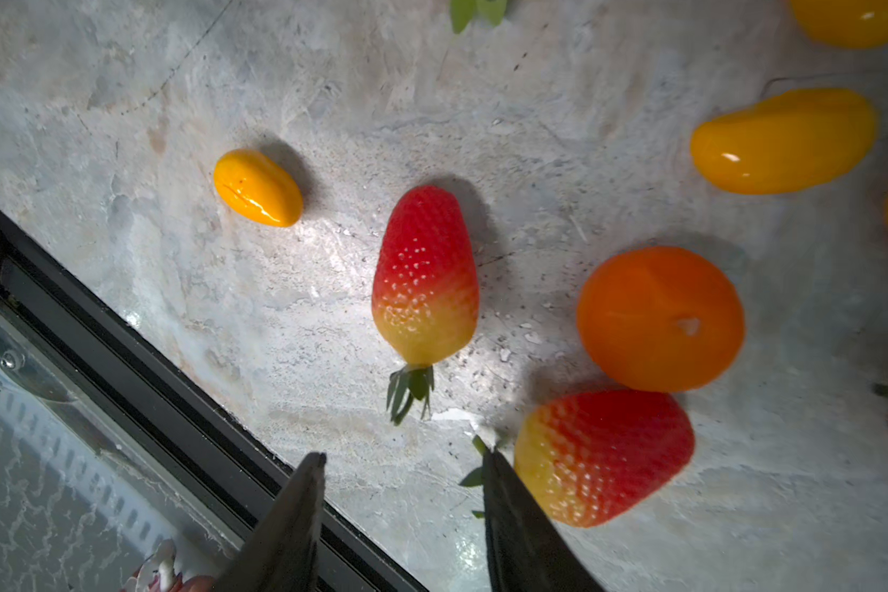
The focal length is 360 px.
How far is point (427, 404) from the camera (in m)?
0.161
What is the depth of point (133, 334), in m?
0.204
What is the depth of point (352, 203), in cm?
15.4
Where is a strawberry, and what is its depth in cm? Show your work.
Location: (424, 283)
Edges: (372, 311), (478, 294)
Size in the image = sqrt((478 - 372)**2 + (311 - 294)**2) = 107 px
Actual size ~ 3.9 cm
Distance from the camera = focal length * actual size / size in the image = 360 * 3.9 / 107 = 13.1 cm
